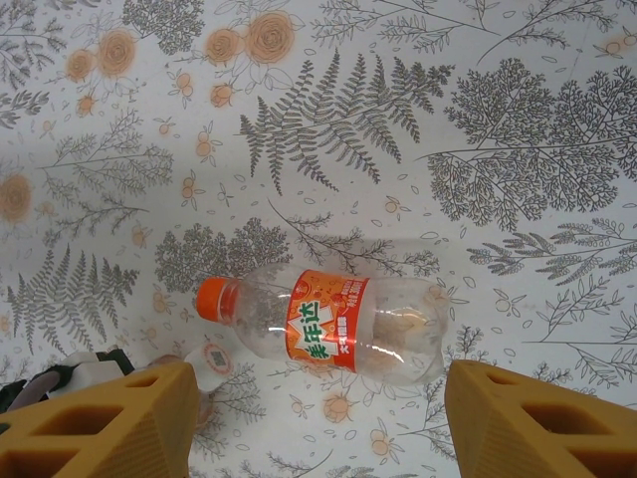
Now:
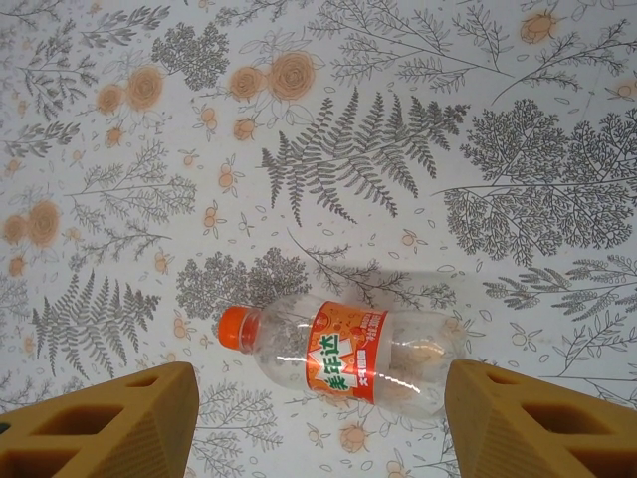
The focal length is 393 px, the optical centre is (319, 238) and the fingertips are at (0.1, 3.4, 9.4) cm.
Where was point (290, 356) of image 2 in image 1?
[271, 326]
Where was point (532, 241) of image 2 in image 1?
[517, 205]
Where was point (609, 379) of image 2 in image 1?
[592, 343]
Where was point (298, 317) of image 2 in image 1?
[279, 288]
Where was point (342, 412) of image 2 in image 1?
[326, 383]
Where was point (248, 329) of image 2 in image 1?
[227, 300]
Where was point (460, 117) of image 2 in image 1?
[444, 78]
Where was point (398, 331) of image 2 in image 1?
[382, 299]
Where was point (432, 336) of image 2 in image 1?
[415, 304]
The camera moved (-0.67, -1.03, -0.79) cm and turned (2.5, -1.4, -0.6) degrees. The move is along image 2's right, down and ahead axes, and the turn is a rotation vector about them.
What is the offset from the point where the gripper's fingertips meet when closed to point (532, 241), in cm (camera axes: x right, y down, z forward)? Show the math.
Match in image 1: (517, 205)
Lens distortion: small
Corrected for the turn = (517, 205) rotated by (-2.5, 1.4, 0.6) degrees = (529, 224)
Parallax in y = 224 - 241 = -17 px
Pixels from centre = 224 - 238 = -14 px
Depth = (focal length * move down - pixels from centre * move ahead) / parallax = (393 * (-1.03) - (-14) * (-0.79)) / (-17) = (-404.79 - 11.06) / (-17) = -415.85 / (-17) = 24.5 cm
Right of the camera = (x - centre x) * depth / focal length = (532 - 319) * 24.5 / 393 = 13.3 cm
Down from the camera = (y - centre y) * depth / focal length = (241 - 238) * 24.5 / 393 = 0.2 cm
From the fingertips = (right, down, depth) - fingertips = (13.3, 0.2, 24.5) - (0.1, 3.4, 9.4) = (13.2, -3.2, 15.1) cm
Would closing now pinch that exact spot? no
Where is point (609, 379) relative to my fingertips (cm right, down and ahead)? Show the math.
Match in image 1: (592, 343)
Lens distortion: small, but the shift is too small to rely on once the turn is undone
Estimated depth ≈ 23.1 cm
Right of the camera ≈ 17.3 cm
Down from the camera ≈ 8.4 cm
From the fingertips = (right, down, depth) - fingertips = (17.3, 8.4, 23.1) - (0.1, 3.4, 9.4) = (17.2, 5.0, 13.7) cm
Would closing now pinch that exact spot? no
